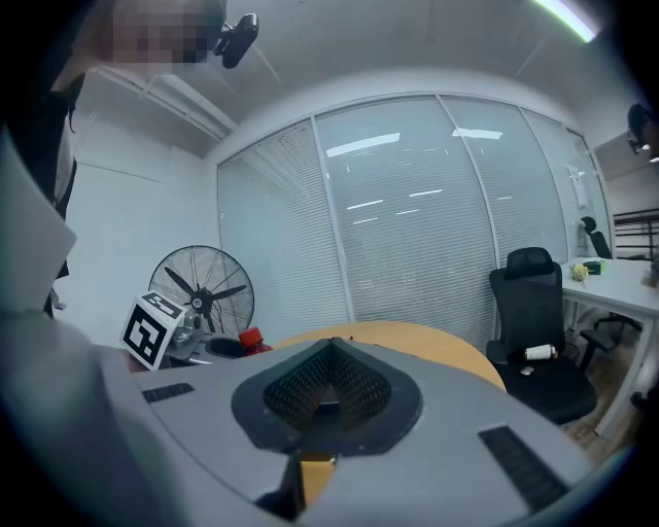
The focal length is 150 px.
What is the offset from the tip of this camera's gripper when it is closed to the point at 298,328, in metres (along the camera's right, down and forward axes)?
(-0.240, 0.451, 1.015)

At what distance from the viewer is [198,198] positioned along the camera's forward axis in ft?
4.028

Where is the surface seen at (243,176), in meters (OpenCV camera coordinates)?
(-0.783, -0.779, 1.191)

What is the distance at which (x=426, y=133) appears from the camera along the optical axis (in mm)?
830

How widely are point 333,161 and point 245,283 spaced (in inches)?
42.69

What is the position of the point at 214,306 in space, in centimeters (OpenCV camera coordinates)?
(-85.2, 32.0, 97.1)

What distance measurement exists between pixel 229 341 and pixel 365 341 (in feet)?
2.081

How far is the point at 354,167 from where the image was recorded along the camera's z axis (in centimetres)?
97.5

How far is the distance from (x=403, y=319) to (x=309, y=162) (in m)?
1.310

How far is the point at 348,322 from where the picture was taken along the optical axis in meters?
1.024

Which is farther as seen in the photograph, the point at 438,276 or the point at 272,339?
the point at 272,339

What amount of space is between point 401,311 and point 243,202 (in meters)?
1.501

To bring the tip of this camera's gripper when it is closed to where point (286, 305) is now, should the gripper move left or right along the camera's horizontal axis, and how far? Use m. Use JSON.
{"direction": "left", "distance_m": 0.324}

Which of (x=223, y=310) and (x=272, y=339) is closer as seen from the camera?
(x=223, y=310)

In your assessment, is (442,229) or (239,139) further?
(239,139)

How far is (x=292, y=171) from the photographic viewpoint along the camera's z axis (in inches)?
42.46

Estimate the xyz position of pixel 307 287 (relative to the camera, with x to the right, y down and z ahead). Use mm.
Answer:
(-164, 177, 1089)

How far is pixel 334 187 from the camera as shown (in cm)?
101.7

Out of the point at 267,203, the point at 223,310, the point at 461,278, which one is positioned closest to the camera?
the point at 461,278

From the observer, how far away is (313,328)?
1092 millimetres

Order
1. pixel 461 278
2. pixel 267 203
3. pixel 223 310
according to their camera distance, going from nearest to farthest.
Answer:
pixel 461 278
pixel 223 310
pixel 267 203

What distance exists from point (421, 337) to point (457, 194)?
0.933 metres

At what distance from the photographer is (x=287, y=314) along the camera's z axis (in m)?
1.136

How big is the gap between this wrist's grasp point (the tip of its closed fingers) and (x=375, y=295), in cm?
94.7

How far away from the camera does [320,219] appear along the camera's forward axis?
104.6 cm

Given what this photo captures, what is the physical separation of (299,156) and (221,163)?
0.913 m

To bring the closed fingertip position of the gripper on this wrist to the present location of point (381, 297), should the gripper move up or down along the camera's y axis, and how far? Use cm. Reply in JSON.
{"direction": "down", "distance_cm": 17.8}
